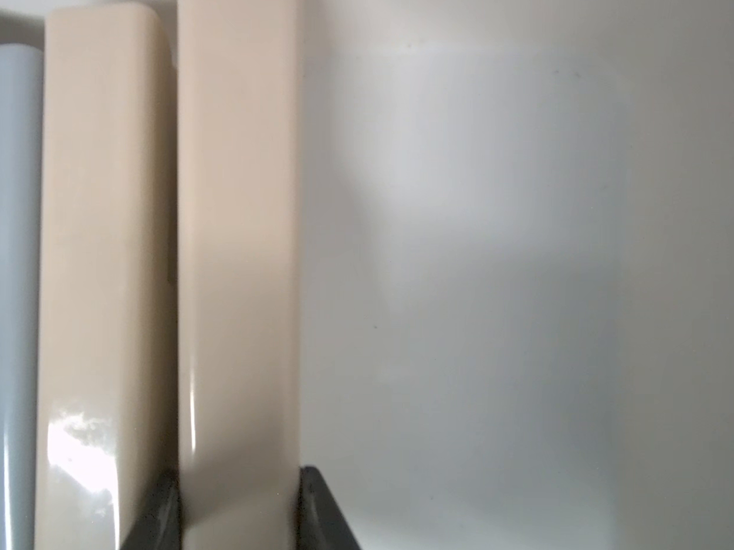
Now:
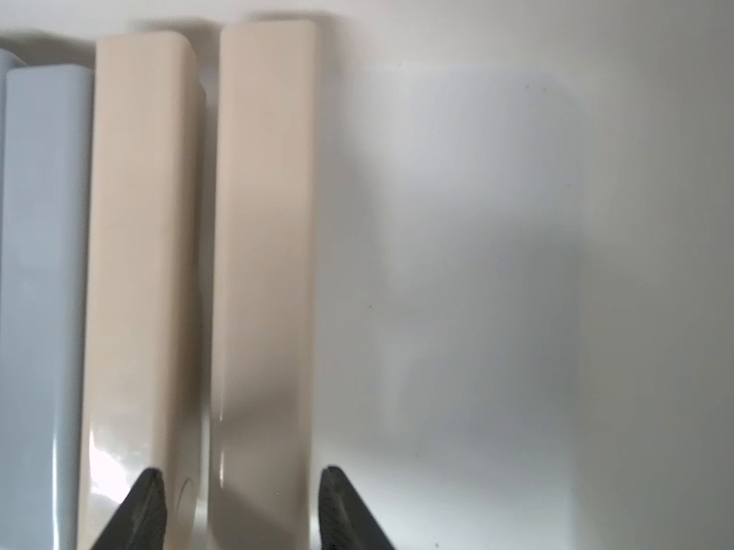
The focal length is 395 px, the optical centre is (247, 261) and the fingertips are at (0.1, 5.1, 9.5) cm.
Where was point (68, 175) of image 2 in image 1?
[15, 178]
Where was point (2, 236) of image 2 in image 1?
out of view
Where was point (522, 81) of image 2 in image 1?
[549, 66]
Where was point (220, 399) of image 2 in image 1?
[190, 445]
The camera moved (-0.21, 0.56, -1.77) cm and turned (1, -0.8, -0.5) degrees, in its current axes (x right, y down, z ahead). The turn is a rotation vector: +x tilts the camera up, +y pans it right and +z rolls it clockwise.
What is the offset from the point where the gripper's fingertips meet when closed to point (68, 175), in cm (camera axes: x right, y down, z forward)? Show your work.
Same point in image 1: (15, 178)
Lens distortion: small
Corrected for the turn = (15, 178) rotated by (-1, 0.8, 0.5) degrees = (24, 184)
Disparity in x = 24 - 68 = -44 px
Pixels from centre = 24 - 247 = -223 px
Depth = (focal length · move right - pixels from centre · move ahead) / disparity = (395 · (-0.21) - (-223) · (-1.77)) / (-44) = (-82.95 - 394.71) / (-44) = -477.66 / (-44) = 10.9 cm
Right of the camera ≈ -4.9 cm
Down from the camera ≈ -2.2 cm
Offset = (right, down, depth) - fingertips = (-4.9, -2.2, 10.9) - (0.1, 5.1, 9.5) = (-5.0, -7.3, 1.4) cm
Between the fingers? no
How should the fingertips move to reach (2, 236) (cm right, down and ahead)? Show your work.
Same point in image 1: out of view, so can't triangulate
Depth by eye ≈ 11.2 cm
Right of the camera = (x - centre x) · depth / focal length = (2 - 247) · 11.2 / 395 = -6.9 cm
Down from the camera = (y - centre y) · depth / focal length = (236 - 261) · 11.2 / 395 = -0.7 cm
Offset = (right, down, depth) - fingertips = (-6.9, -0.7, 11.2) - (0.1, 5.1, 9.5) = (-7.0, -5.8, 1.7) cm
Between the fingers? no
